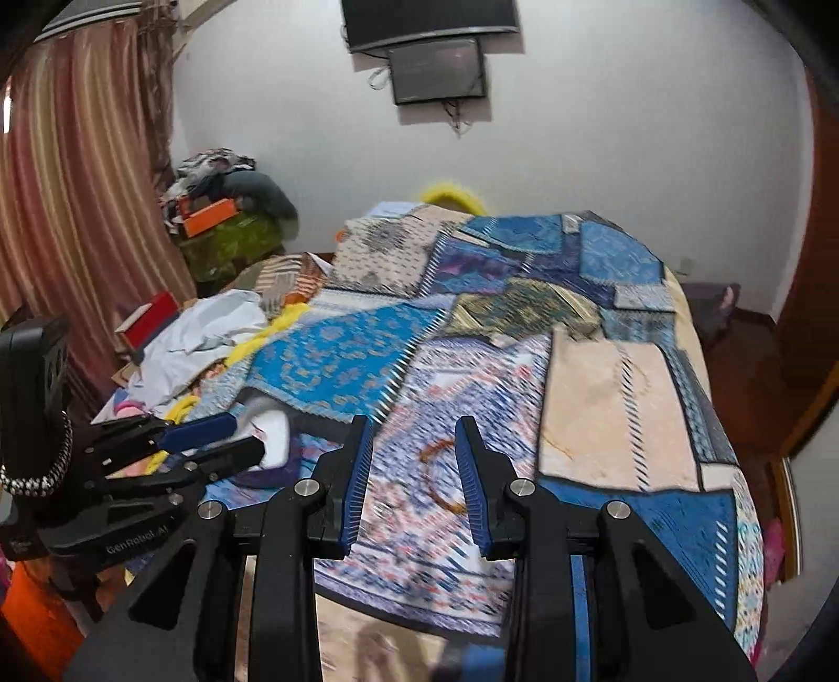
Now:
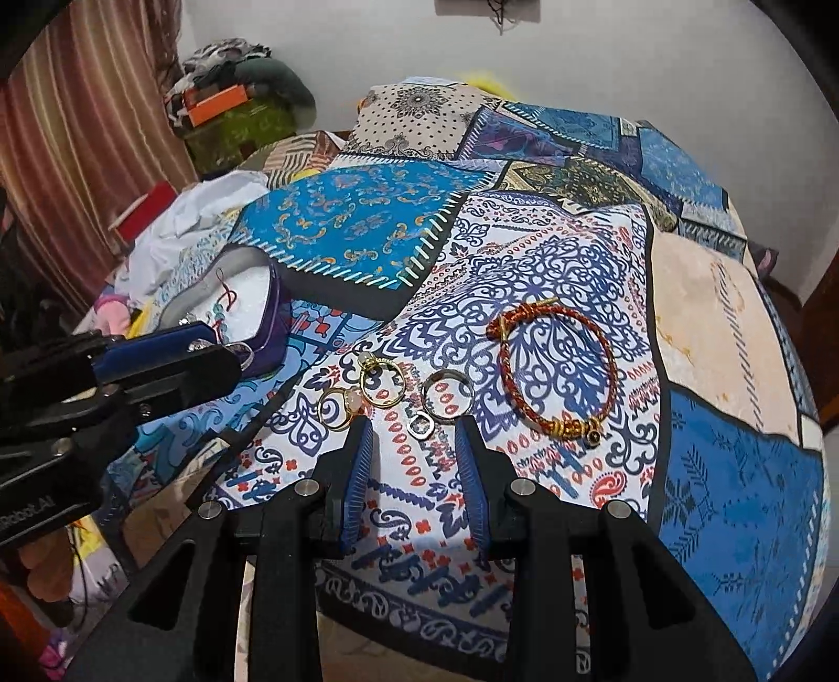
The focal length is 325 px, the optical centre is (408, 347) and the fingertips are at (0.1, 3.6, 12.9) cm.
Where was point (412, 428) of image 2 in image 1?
[375, 510]
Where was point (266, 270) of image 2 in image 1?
[281, 414]
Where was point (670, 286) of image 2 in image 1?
[566, 398]
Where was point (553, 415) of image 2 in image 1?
[456, 501]
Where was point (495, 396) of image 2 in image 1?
[423, 493]
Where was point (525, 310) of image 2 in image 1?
[440, 444]
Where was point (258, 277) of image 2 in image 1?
[277, 420]
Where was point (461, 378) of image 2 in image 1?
[403, 484]
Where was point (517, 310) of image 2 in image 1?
[436, 445]
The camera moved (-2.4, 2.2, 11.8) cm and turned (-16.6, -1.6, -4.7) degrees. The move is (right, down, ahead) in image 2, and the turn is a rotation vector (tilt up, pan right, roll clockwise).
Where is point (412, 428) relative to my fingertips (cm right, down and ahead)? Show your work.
Match in image 1: (375, 510)
Lens distortion: too large to triangulate
Estimated depth ≈ 12.7 cm
Right of the camera = (x − centre x) × depth ÷ focal length = (412 − 408) × 12.7 ÷ 325 = 0.2 cm
Down from the camera = (y − centre y) × depth ÷ focal length = (428 − 347) × 12.7 ÷ 325 = 3.2 cm
Offset = (right, down, depth) − fingertips = (0.2, 3.2, 12.7) − (0.1, 3.6, 12.9) = (0.1, -0.4, -0.2) cm
Between the fingers? yes
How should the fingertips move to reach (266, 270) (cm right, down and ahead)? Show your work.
Match in image 1: (281, 414)
Lens distortion: too large to triangulate
Estimated depth ≈ 21.9 cm
Right of the camera ≈ -10.5 cm
Down from the camera ≈ -5.7 cm
Offset = (right, down, depth) − fingertips = (-10.5, -5.7, 21.9) − (0.1, 3.6, 12.9) = (-10.6, -9.3, 9.0) cm
Between the fingers? no
